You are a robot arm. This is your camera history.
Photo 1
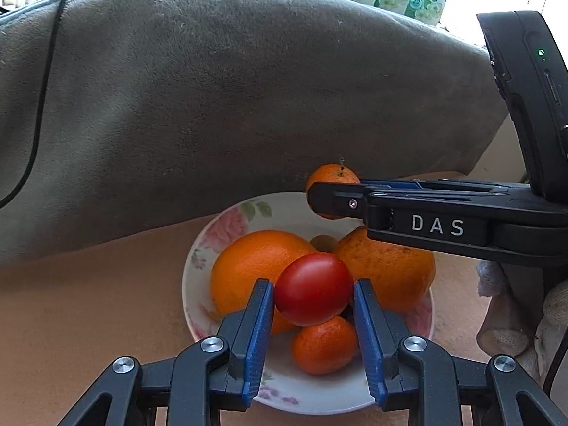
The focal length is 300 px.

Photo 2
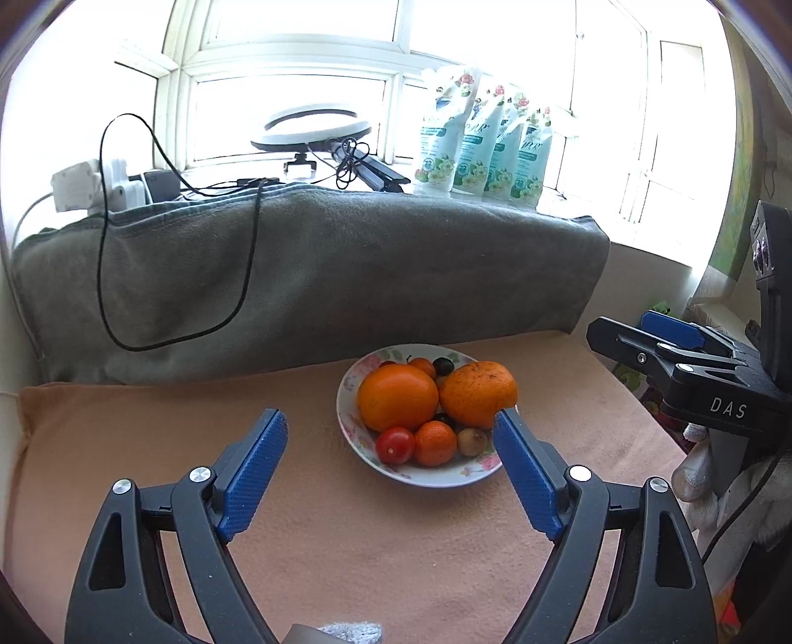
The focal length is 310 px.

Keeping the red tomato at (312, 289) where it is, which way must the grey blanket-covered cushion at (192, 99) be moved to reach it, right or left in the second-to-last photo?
Right.

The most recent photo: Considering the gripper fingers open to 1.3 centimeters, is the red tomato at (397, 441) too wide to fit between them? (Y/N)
Y.

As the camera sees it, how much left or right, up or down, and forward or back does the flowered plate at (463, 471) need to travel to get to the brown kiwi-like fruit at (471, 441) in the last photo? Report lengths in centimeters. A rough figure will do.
1 centimeter to the right / 2 centimeters up / 1 centimeter forward.

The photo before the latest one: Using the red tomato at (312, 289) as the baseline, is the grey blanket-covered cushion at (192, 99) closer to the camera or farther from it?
Farther.

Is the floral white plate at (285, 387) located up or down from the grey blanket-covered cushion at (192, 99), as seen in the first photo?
Down.

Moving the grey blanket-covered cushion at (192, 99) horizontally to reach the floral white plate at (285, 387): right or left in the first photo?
Right.

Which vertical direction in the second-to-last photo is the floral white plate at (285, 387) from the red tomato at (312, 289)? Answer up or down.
Down.

